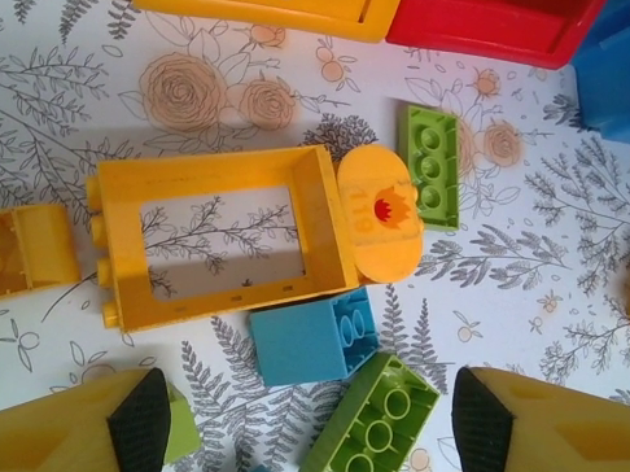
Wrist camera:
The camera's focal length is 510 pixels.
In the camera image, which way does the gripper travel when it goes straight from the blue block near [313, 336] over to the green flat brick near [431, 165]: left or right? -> Right
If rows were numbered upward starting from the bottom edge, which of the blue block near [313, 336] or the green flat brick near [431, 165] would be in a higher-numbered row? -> The green flat brick
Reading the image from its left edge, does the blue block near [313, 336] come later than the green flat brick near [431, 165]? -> No
